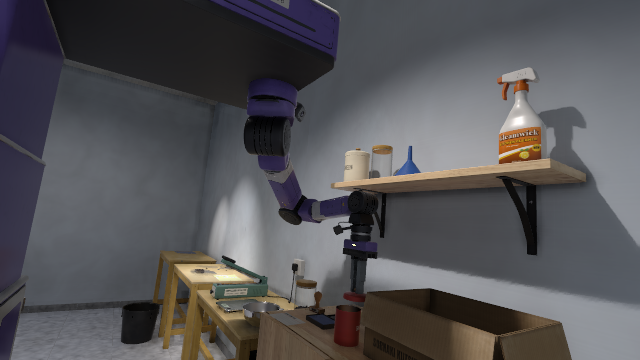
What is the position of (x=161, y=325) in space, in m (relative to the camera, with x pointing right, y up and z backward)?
(-1.469, -1.348, -2.860)

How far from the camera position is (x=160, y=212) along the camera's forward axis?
3.915 metres

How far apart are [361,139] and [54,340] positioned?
10.143 ft

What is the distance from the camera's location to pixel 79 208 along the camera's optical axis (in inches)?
136.79

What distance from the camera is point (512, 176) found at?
756 mm

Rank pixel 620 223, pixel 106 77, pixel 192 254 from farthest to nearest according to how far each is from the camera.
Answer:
pixel 106 77, pixel 192 254, pixel 620 223

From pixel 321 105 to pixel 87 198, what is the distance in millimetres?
3197

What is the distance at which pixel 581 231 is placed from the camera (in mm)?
744

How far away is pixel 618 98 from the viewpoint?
2.374ft

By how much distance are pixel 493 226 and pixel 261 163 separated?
0.730 m

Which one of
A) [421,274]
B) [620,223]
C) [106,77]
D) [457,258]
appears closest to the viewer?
[620,223]

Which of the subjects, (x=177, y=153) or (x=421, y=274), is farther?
(x=177, y=153)

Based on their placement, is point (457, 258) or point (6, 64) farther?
point (457, 258)

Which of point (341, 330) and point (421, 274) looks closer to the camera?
point (341, 330)

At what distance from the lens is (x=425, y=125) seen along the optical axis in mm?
1188

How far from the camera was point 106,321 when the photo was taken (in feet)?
10.277

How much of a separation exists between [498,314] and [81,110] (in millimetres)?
4377

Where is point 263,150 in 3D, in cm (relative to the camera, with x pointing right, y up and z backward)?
(-16.4, 8.6, -89.6)

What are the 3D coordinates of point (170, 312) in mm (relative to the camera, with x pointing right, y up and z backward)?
(-1287, -1141, -2658)

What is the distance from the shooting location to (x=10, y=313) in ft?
2.239

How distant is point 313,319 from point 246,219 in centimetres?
173.9

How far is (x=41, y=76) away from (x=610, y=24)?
1.332 metres

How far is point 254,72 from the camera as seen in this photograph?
85.5 cm
